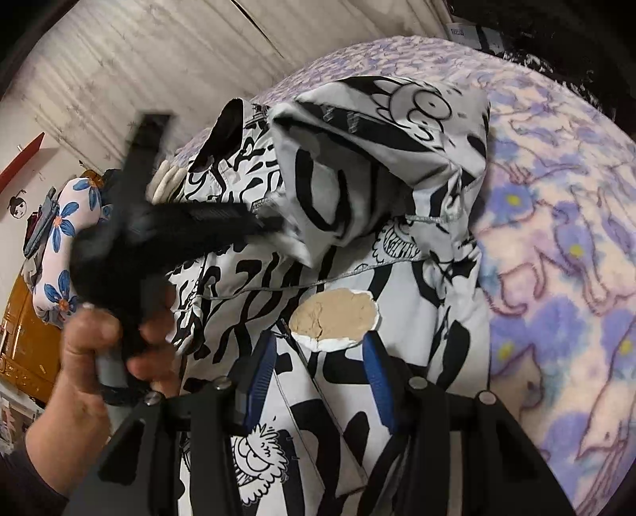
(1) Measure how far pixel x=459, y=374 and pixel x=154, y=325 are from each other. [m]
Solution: 0.164 m
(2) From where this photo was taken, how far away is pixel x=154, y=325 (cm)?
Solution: 11.2 cm
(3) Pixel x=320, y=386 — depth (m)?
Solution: 0.142 m
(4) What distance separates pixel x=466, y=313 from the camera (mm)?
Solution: 114 mm
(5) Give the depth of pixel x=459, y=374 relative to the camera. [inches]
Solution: 3.9 in
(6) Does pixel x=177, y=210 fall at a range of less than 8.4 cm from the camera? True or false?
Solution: False
